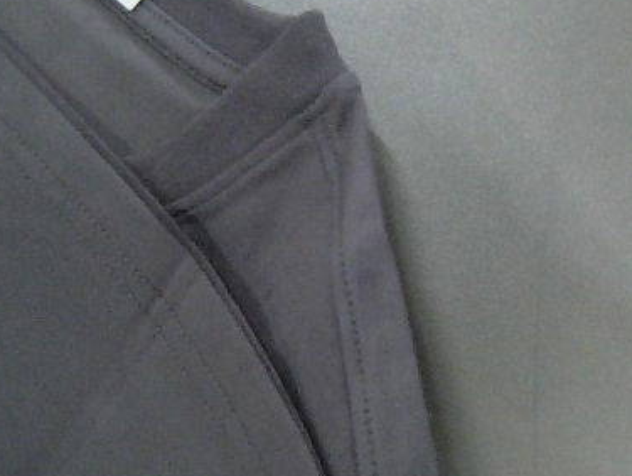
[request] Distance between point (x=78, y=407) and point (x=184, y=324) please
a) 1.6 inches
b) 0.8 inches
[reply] a
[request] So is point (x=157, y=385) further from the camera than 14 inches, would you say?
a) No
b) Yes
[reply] a
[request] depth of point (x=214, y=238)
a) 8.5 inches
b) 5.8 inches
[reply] a
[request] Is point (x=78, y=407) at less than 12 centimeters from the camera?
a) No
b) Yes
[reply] a
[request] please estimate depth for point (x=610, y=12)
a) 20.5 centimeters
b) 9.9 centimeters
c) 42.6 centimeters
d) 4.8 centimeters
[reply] a
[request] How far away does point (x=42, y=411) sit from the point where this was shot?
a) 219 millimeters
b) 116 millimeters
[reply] a
